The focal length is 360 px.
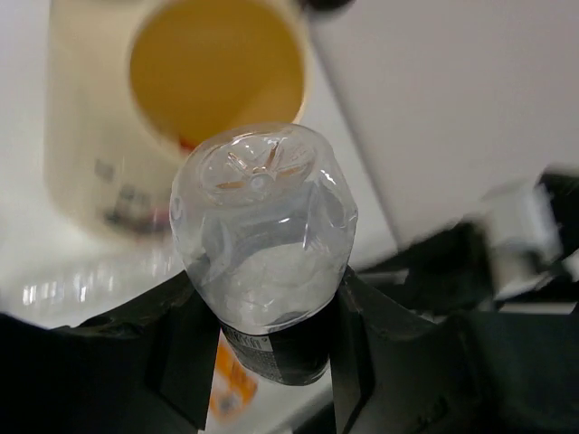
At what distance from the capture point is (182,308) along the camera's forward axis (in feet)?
0.292

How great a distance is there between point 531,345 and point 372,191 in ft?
2.509

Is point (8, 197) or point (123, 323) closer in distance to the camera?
point (123, 323)

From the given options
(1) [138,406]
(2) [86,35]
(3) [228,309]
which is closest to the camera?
(1) [138,406]

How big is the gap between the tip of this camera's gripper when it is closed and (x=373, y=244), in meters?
0.605

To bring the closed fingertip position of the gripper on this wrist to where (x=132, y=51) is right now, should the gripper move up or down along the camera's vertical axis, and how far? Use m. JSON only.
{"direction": "up", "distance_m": 0.118}

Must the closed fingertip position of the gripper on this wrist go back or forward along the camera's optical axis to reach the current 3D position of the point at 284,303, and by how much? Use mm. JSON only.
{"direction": "back", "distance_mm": 53}

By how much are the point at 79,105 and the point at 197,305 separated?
0.677 ft

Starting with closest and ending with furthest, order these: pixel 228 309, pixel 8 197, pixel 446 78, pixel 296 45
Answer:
1. pixel 228 309
2. pixel 296 45
3. pixel 8 197
4. pixel 446 78

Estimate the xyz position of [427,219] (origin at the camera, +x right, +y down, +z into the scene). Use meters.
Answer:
(0.272, -0.002, 0.699)

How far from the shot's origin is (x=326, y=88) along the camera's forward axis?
795 mm

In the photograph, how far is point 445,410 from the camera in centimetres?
4.3

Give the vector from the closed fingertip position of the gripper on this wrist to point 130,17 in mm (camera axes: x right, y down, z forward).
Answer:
(-86, -134, 54)

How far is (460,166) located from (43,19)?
26.95 inches

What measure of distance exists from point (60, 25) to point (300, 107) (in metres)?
0.177

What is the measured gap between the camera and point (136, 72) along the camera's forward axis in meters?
0.226

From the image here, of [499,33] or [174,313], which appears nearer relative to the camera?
[174,313]

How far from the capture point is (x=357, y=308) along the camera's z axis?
0.286 ft

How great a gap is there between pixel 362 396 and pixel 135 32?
223 millimetres

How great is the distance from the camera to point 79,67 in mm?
218

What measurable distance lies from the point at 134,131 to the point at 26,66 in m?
0.358

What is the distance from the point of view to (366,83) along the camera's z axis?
28.64 inches

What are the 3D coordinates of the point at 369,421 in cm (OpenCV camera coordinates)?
(1.7, 4.3, 7.4)

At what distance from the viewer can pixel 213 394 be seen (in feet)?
1.366

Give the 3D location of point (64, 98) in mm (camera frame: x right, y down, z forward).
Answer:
(-158, -86, 246)

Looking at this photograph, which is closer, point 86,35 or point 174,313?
point 174,313

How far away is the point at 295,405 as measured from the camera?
53.1 cm
